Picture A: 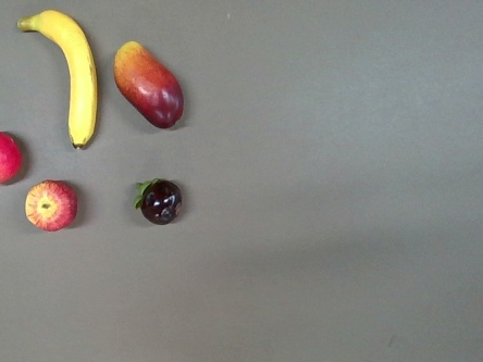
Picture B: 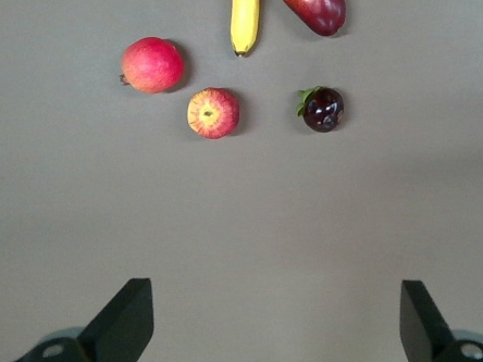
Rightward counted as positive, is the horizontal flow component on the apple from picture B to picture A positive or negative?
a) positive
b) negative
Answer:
b)
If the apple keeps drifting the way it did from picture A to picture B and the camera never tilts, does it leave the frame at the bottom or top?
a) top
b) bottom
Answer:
a)
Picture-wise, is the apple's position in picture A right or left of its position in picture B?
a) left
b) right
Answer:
a)
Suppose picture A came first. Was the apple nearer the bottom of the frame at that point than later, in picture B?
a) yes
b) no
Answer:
a)
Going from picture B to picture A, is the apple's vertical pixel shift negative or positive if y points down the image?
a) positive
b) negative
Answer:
a)
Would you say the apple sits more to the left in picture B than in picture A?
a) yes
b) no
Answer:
b)
